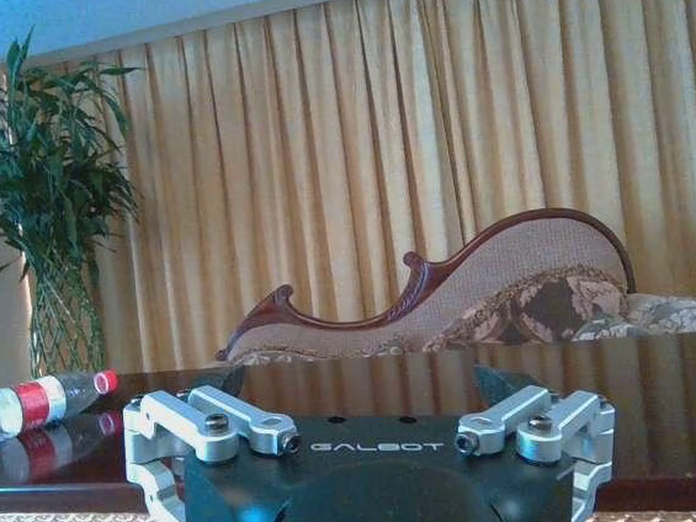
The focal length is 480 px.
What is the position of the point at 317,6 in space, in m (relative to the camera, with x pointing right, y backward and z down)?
(-0.165, -2.563, -1.360)

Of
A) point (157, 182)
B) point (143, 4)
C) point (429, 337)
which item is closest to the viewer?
point (429, 337)

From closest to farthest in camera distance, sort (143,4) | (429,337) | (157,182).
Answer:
(429,337)
(143,4)
(157,182)

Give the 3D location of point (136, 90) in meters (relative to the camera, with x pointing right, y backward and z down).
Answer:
(-1.229, -2.759, -0.992)

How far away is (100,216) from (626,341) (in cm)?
223.7

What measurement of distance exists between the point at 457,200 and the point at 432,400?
2.01m

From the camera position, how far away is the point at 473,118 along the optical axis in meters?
2.45

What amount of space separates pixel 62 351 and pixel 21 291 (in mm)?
905

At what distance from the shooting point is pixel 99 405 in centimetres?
69.4

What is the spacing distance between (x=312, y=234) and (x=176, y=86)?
1164mm

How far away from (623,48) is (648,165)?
1.888 feet

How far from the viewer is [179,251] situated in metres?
2.74

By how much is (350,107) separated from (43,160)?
1465 millimetres

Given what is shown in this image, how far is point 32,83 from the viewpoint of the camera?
2169 millimetres

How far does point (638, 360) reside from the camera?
631 mm

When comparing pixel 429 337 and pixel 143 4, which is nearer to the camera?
pixel 429 337

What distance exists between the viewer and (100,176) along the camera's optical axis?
6.934ft

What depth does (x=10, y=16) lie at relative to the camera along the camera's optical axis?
2.17 m

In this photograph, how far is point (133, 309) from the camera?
9.146 ft

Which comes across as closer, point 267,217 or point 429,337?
point 429,337

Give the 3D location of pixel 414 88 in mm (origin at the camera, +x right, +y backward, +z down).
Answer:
(337, -2455, -880)

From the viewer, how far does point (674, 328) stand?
1288 millimetres
